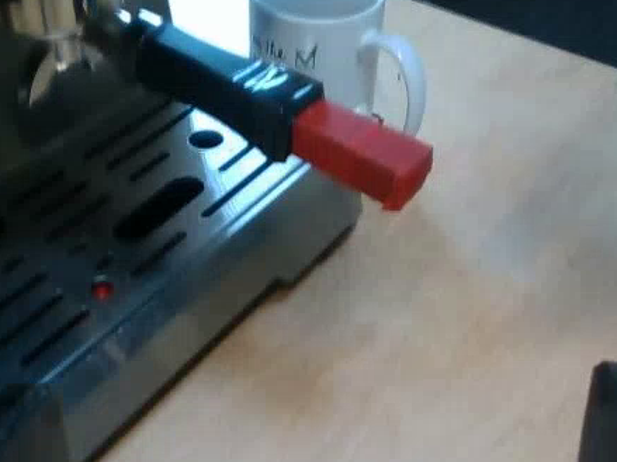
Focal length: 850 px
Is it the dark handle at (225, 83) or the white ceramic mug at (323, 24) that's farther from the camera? the white ceramic mug
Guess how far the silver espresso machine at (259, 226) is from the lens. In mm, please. 410 millimetres
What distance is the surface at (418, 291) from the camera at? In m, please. 0.46 metres
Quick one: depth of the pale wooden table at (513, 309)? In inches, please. 18 inches
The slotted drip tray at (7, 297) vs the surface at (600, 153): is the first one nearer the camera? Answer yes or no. yes
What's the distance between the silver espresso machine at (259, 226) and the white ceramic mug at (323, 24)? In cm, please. 14 centimetres
